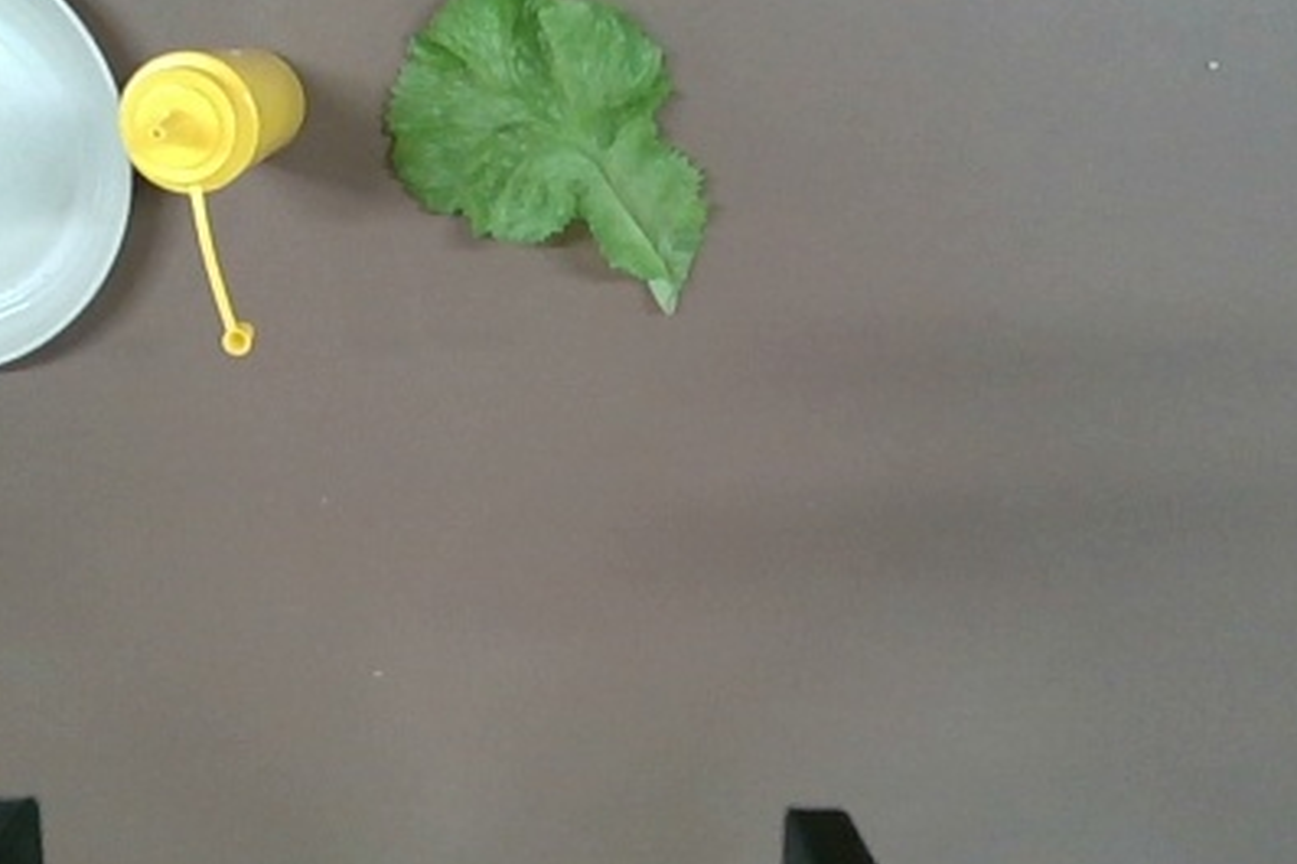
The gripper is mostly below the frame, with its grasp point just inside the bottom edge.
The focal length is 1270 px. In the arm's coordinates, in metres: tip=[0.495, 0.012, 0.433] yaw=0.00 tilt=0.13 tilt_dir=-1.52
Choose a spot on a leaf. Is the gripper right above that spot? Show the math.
Leaf: pixel (532, 92)
Going straight down, the gripper lands at: (466, 277)
Error right in the image ≈ 0.031 m
Error up in the image ≈ 0.084 m
Image right, in the arm's axes = (cos(yaw), sin(yaw)) = (cos(0.00), sin(0.00)) = (1.000, 0.000)
Image up, in the arm's axes = (-sin(yaw), cos(yaw)) = (0.000, 1.000)
Move = error right * image right + error up * image up = 0.031 * (1.000, 0.000) + 0.084 * (0.000, 1.000) = (0.031, 0.084) m
New position = tip + move = (0.495, 0.012) + (0.031, 0.084) = (0.526, 0.096) m
Length of the move = sqrt(0.031^2 + 0.084^2) = 0.090 m
Lined up (within 0.02 m)? 0.090 >= 0.02, so no
